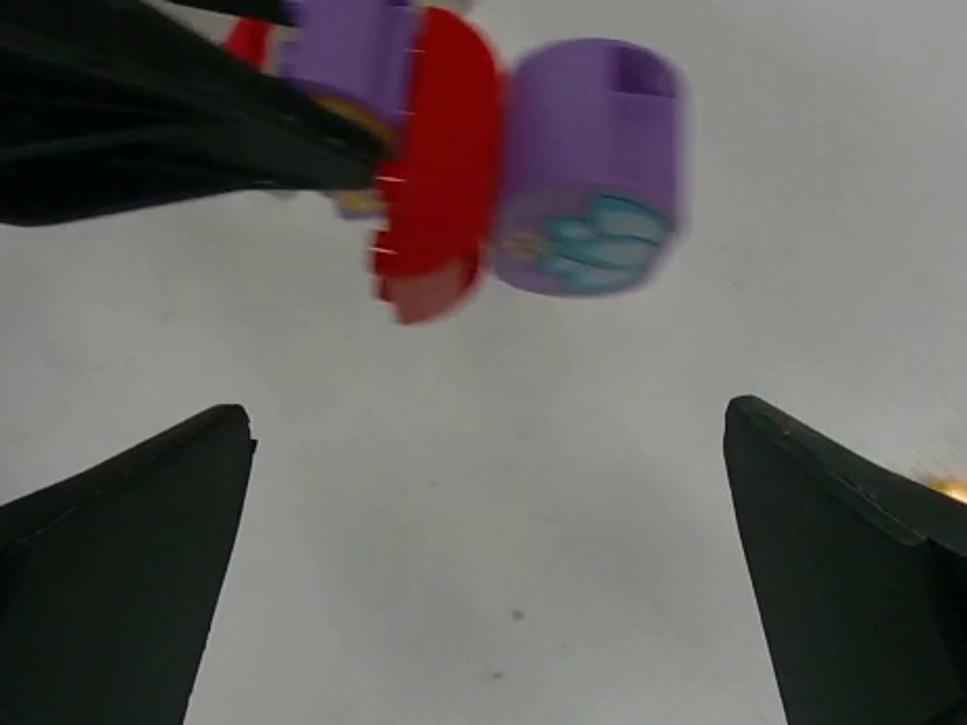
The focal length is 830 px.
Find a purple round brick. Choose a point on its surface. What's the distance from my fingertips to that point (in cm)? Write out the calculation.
Where the fingertips would meet: at (485, 418), depth: about 14.9 cm
Purple round brick: at (590, 161), depth: about 14.7 cm
Ahead = object depth - fingertip depth = 14.7 - 14.9 = -0.2 cm
Right of the fingertips: about 1.9 cm
Down from the fingertips: about -4.6 cm
Straight-line distance = sqrt(ahead^2 + right^2 + down^2) = sqrt((-0.2)^2 + 1.9^2 + (-4.6)^2) = 5.0 cm
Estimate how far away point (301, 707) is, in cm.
37.7
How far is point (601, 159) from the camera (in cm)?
14.7
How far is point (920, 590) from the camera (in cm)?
7.8
